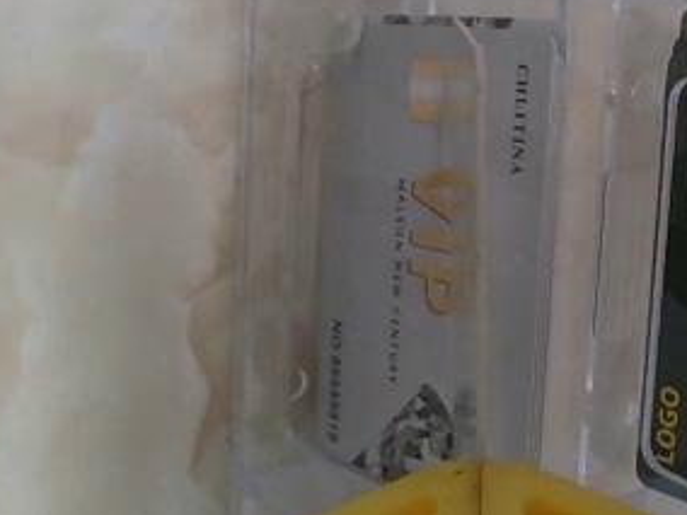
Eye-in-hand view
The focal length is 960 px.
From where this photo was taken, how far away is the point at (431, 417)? 16.9 cm.
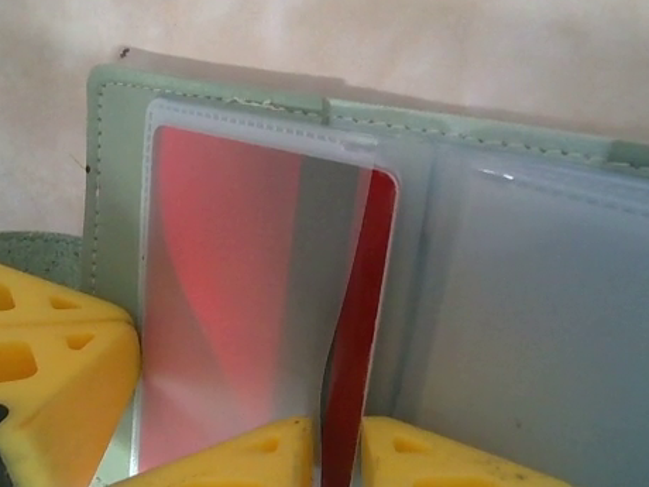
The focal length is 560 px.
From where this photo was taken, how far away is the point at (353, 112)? 9.2 cm.
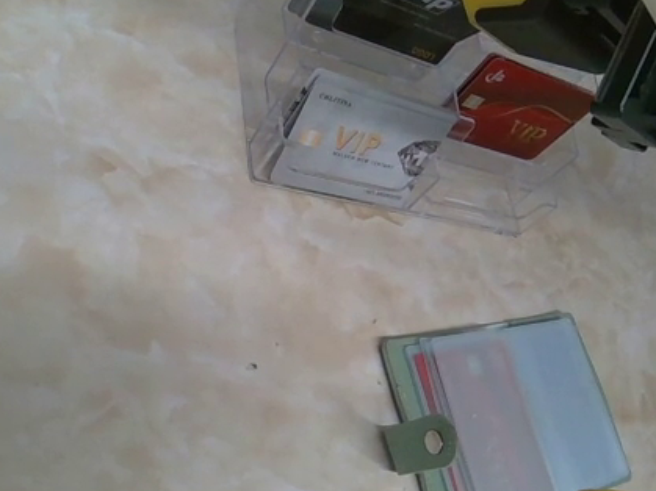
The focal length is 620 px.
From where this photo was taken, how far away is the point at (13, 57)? 25.8 cm.
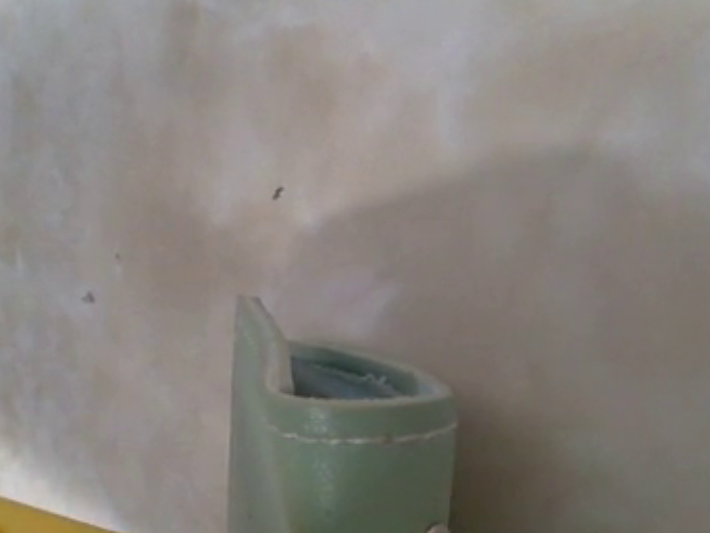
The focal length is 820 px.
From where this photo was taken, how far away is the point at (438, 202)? 12.3 cm.
